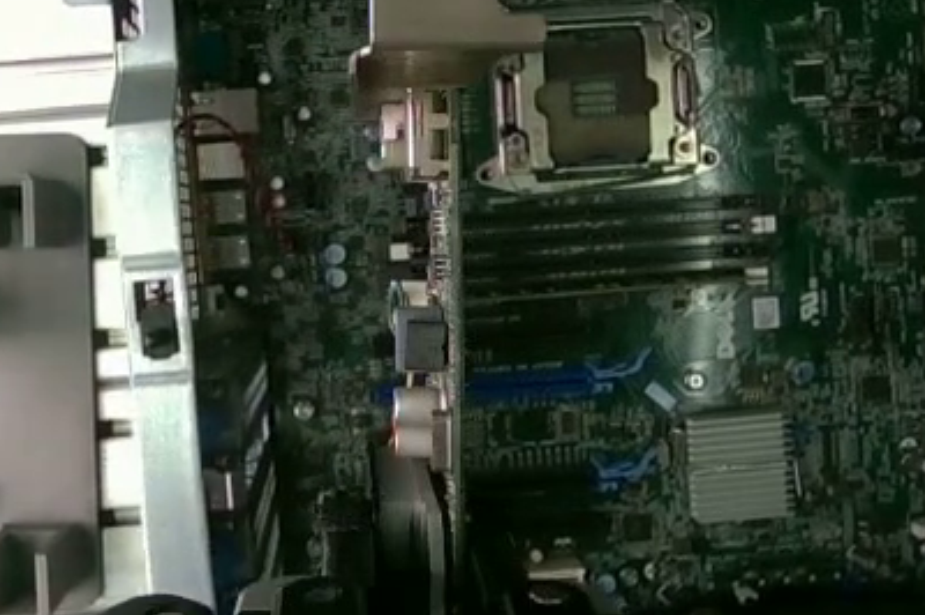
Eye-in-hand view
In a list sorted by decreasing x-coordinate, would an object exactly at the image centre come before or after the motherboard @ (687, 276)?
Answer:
after
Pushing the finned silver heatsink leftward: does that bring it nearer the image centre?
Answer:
yes
